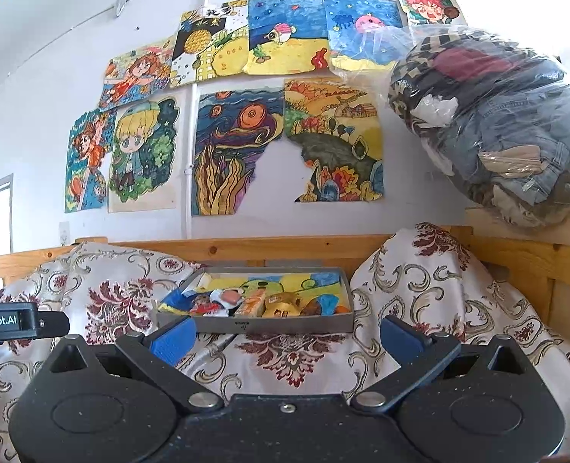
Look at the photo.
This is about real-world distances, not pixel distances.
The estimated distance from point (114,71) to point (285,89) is 0.682 m.
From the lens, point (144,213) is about 0.805 m away.
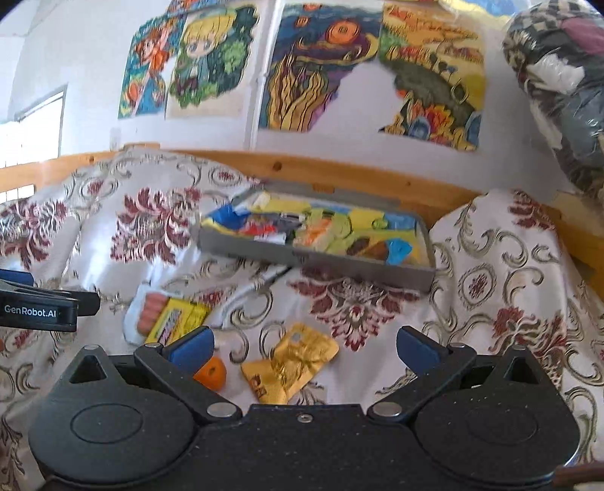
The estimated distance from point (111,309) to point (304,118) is 0.572 m.
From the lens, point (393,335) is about 0.302 m away.
